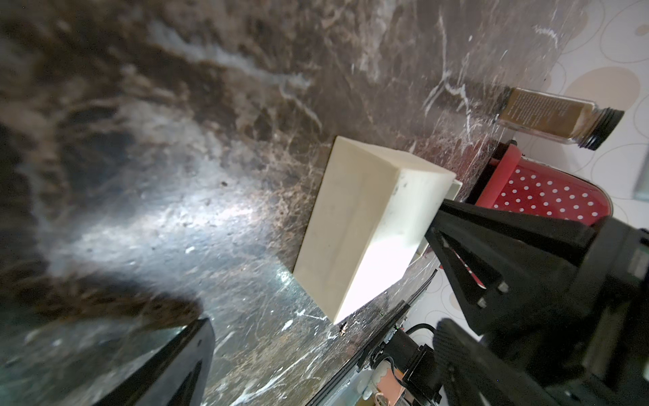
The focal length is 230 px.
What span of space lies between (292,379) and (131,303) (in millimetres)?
202

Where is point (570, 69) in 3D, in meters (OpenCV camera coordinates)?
(0.552, -0.277, 0.502)

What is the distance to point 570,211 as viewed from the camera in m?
0.38

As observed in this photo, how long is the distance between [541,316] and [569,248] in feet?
0.12

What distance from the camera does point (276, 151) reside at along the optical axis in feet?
0.28

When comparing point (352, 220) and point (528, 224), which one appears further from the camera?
point (528, 224)

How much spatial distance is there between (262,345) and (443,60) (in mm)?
206

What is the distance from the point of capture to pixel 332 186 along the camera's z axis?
0.11 m

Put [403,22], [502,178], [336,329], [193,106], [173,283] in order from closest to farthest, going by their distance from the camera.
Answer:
[193,106] < [173,283] < [403,22] < [336,329] < [502,178]

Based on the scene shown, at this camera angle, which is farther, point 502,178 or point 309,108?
point 502,178

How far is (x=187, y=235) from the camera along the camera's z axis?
0.251 feet

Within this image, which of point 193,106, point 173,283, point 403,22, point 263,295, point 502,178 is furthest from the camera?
point 502,178

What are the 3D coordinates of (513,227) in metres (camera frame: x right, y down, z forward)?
(0.110, 0.013, 0.130)

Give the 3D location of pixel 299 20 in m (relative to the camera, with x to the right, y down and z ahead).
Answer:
(-0.007, -0.053, 0.070)

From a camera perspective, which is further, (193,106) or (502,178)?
(502,178)

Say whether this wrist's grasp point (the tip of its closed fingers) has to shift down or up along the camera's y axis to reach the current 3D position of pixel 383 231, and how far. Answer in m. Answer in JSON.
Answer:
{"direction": "up", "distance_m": 0.039}

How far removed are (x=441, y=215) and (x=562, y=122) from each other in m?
0.25

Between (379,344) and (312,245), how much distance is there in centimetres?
45.1

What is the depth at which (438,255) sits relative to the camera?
163mm

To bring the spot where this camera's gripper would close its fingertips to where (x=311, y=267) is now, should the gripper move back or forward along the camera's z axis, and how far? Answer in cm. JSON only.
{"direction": "forward", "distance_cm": 2.6}

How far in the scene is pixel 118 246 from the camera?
0.208ft

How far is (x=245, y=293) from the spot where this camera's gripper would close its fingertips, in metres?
0.04

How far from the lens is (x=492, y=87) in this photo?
0.24 m

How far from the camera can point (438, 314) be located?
0.75 metres

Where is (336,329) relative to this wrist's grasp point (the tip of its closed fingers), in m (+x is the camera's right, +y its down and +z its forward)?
(0.016, 0.077, 0.151)

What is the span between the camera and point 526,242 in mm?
127

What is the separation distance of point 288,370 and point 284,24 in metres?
0.23
